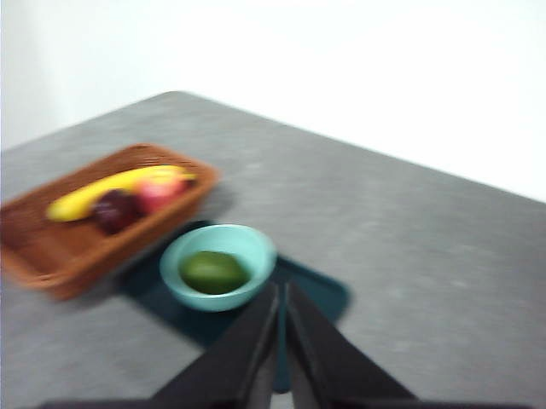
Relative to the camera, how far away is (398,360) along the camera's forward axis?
0.415 m

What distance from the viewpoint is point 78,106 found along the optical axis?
1.227 metres

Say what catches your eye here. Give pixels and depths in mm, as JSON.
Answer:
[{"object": "dull dark-green oval avocado", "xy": [211, 271], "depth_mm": 441}]

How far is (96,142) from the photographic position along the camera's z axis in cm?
79.3

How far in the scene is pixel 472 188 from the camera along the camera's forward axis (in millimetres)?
691

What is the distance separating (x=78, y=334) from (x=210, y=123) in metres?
0.558

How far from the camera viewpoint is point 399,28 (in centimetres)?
65.8

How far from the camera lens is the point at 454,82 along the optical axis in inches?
25.71

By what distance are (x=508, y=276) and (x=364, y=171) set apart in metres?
0.299

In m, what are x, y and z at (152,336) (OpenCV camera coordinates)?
(-0.142, 0.149, 0.431)

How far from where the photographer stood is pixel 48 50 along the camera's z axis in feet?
3.929

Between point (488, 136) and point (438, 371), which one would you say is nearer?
point (438, 371)

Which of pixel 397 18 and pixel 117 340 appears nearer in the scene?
pixel 117 340

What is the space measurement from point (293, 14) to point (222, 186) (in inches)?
14.44

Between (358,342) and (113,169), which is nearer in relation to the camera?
(358,342)

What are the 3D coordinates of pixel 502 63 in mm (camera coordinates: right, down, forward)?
(347, -219, 603)

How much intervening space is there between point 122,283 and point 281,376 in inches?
9.22

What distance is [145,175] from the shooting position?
58.2 centimetres
